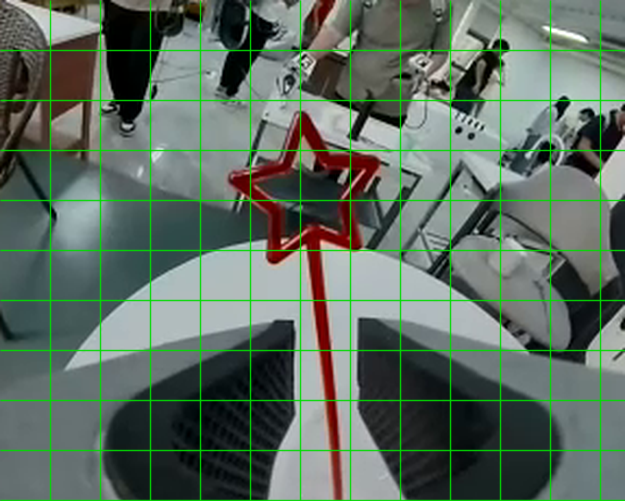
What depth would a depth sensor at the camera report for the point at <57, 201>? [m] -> 1.050 m.
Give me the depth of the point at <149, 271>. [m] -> 1.046 m.
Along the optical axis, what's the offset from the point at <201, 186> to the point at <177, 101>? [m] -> 0.641 m.
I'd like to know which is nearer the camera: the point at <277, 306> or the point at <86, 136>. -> The point at <277, 306>.
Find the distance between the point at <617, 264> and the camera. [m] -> 1.008 m.
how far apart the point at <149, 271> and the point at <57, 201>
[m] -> 0.460 m.
